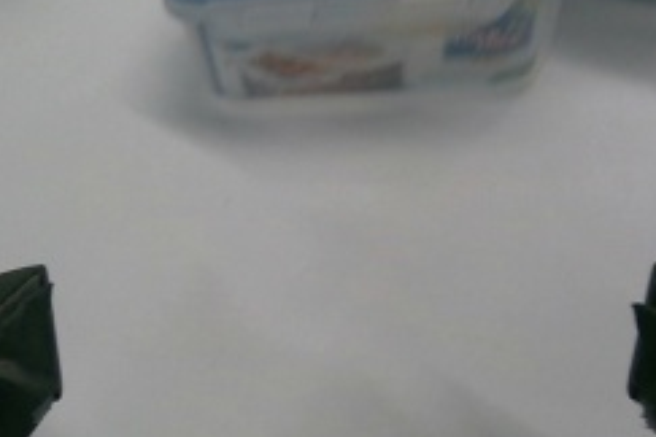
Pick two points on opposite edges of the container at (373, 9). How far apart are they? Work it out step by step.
Actual size: about 11.1 cm
Edge pixels: (179, 20), (554, 20)
Apparent size = 554 - 179 = 375 px
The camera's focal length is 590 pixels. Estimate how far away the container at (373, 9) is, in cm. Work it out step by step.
Distance from the camera = focal length * actual size / apparent size = 590 * 11.1 / 375 = 17.5 cm
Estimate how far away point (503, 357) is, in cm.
14.0
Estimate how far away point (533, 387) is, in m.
0.135
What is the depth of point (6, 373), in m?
0.073
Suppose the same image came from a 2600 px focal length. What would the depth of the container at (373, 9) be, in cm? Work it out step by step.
Distance from the camera = focal length * actual size / apparent size = 2600 * 11.1 / 375 = 77.0 cm
